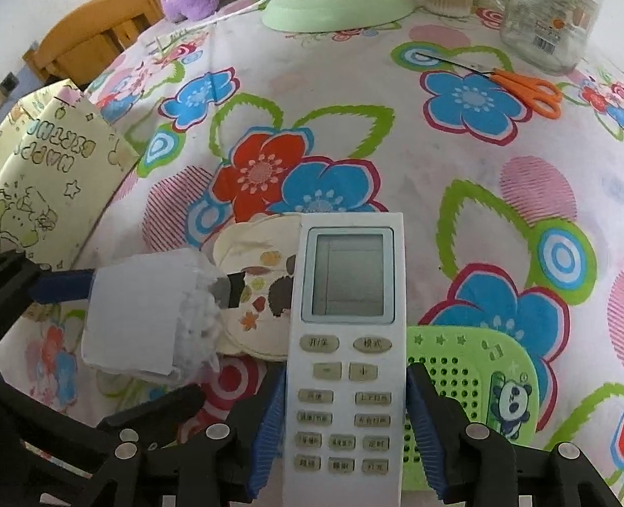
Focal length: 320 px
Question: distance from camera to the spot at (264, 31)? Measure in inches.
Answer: 11.1in.

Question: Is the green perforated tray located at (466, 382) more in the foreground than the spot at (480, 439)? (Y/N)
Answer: N.

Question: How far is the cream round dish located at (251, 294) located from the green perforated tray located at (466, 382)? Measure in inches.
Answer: 4.1in.

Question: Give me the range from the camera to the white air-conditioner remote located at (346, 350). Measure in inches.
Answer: 4.2in.

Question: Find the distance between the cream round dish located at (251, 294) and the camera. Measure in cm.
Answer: 14.6cm.

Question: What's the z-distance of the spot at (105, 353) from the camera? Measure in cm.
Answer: 12.3cm.

